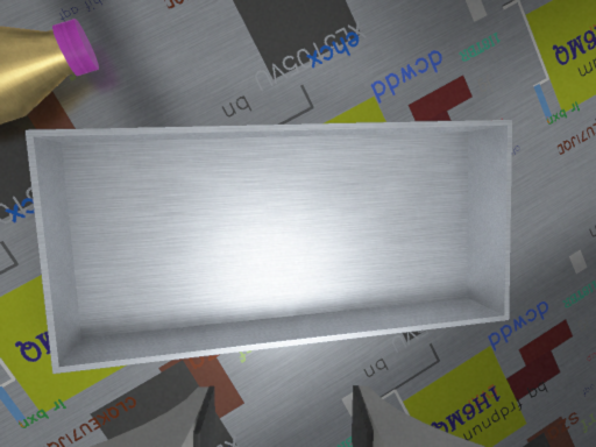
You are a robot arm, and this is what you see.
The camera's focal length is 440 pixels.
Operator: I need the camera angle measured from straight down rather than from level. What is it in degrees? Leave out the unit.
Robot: 13
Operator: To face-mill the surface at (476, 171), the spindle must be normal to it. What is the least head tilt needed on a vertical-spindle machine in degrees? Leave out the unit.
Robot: 90
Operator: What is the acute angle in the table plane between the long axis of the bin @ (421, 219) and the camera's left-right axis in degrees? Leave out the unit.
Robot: 2
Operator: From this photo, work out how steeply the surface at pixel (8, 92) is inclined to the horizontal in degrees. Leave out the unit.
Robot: 49
